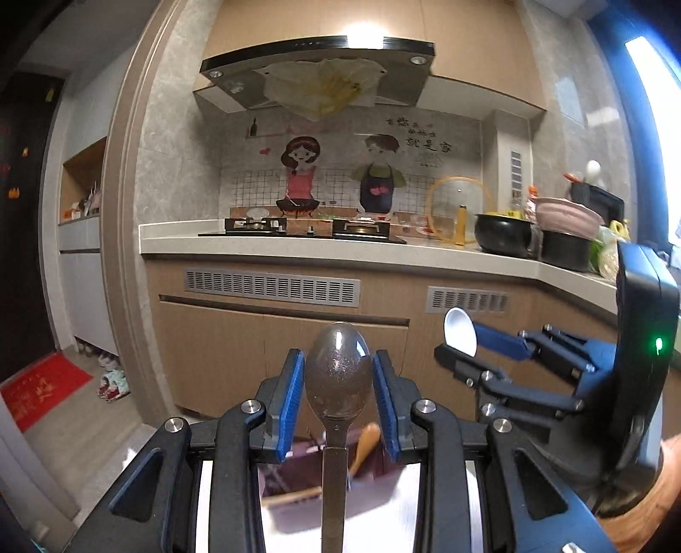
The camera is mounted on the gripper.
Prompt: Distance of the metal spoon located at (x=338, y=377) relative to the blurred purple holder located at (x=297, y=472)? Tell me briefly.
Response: It comes to 0.276 metres.

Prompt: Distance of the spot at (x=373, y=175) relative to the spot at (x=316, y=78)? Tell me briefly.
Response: It comes to 0.545 metres.

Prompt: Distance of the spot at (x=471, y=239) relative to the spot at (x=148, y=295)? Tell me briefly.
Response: It comes to 1.407 metres.

